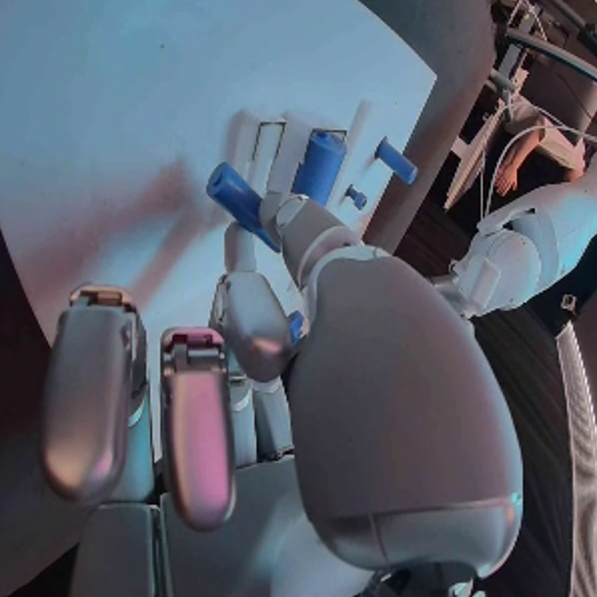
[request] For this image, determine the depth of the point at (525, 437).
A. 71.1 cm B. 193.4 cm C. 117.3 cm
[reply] C. 117.3 cm
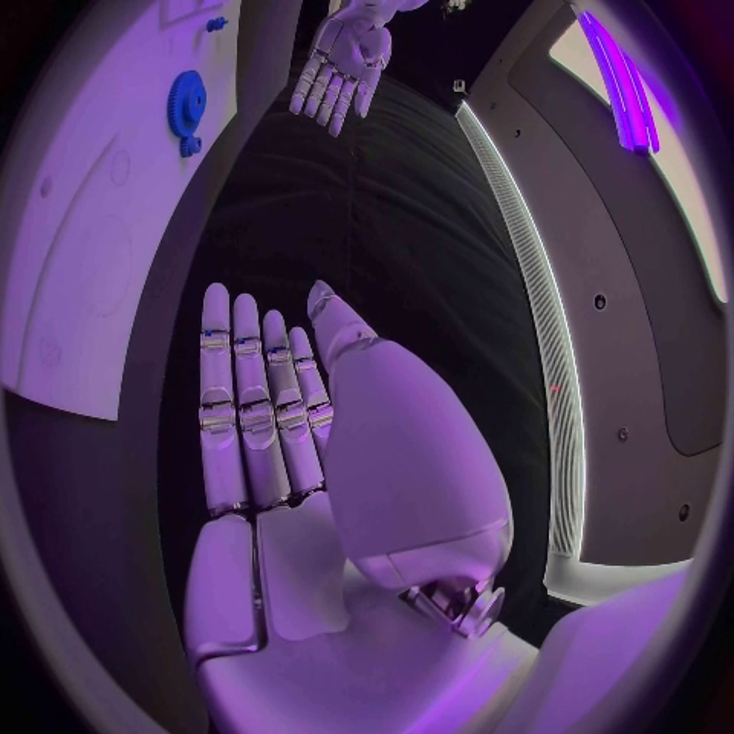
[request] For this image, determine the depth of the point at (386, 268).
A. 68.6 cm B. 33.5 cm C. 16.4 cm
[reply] A. 68.6 cm
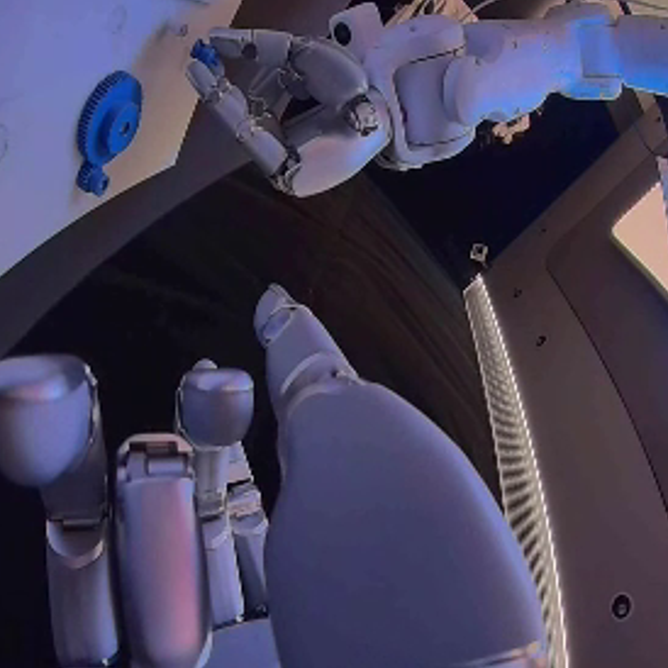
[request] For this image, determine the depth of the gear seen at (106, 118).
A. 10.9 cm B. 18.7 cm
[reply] B. 18.7 cm
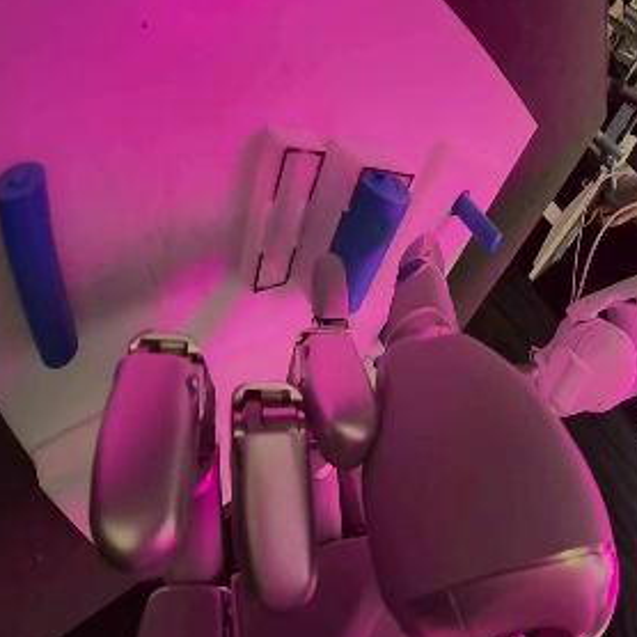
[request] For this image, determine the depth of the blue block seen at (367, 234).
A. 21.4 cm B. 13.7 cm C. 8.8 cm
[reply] B. 13.7 cm
